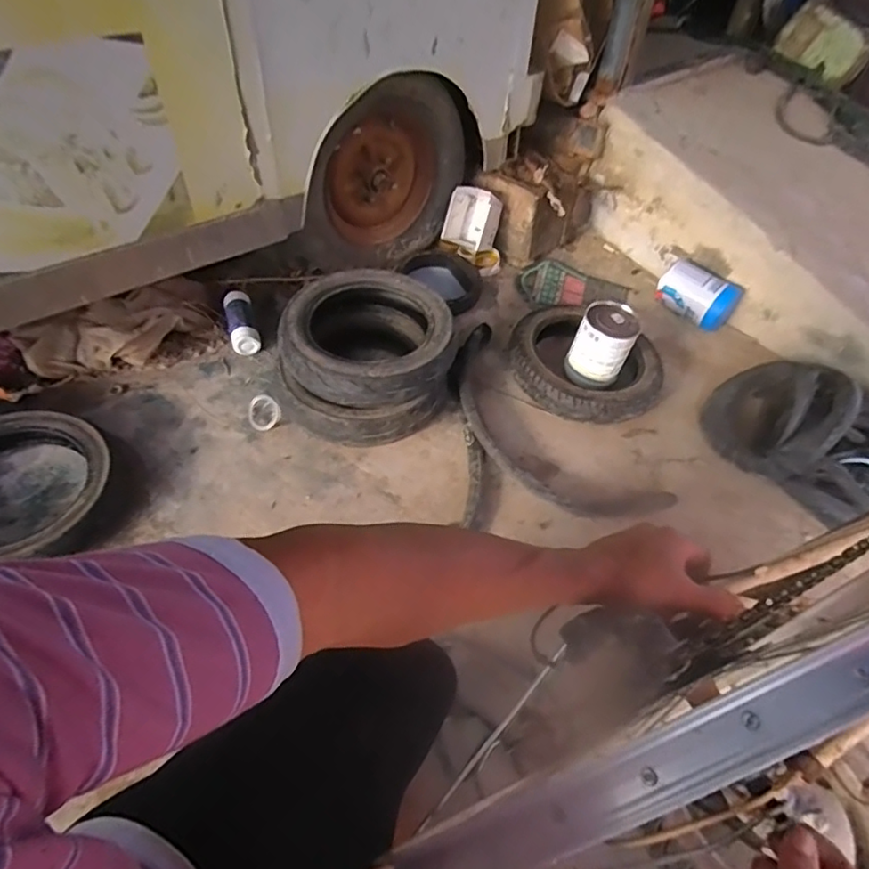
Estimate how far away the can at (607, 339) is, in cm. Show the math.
Endpoints: (622, 303), (586, 388)
True size: about 21.8 cm
Size in the image = sqrt((622 - 586)^2 + (388 - 303)^2) = 92 px
Focal length: about 560 px
Distance = focal length * true size / size in the image = 560 * 21.8 / 92 = 132.7 cm
